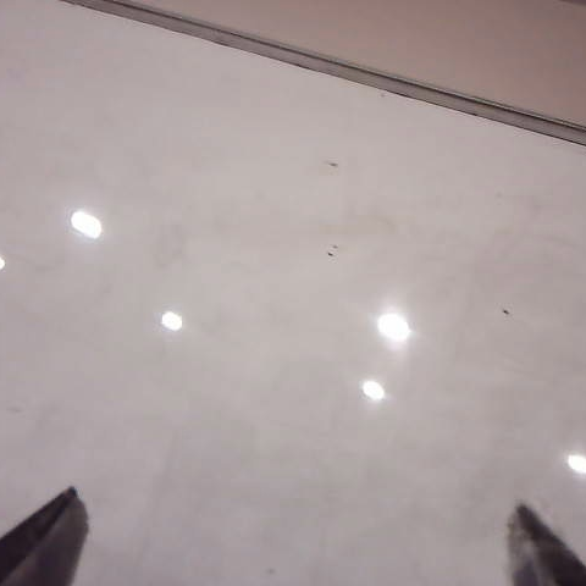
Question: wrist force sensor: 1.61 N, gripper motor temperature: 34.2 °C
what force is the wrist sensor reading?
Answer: 1.61 N

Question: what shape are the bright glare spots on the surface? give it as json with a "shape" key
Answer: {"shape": "oval"}

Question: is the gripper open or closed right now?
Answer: it's open

Question: Can you tell me the distance from the gripper's fingers to the spot near [315, 245]?
Answer: 298 millimetres

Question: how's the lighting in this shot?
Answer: it's a bit dull overall, with several bright glare spots reflecting off the shiny pale surface.

